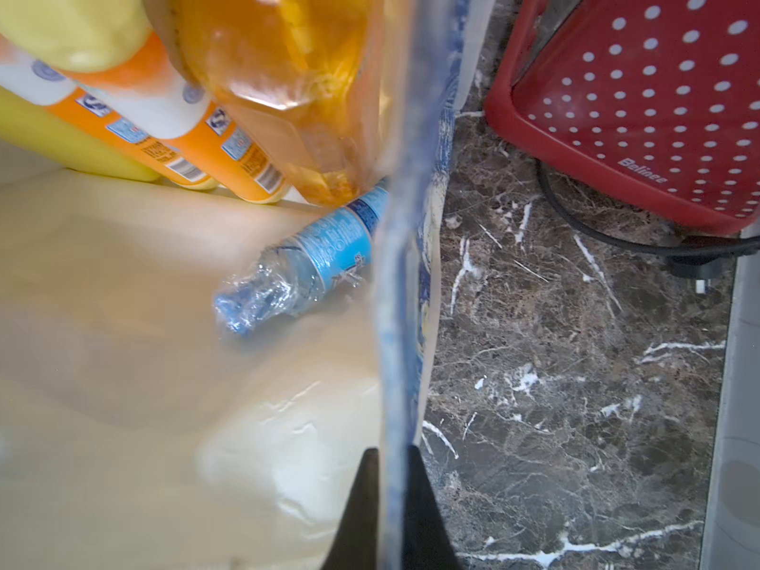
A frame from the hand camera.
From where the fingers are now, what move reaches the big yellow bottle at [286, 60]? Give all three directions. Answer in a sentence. Getting the fingertips onto the big yellow bottle at [286, 60] requires moving 4 cm to the left, 10 cm up and 8 cm forward.
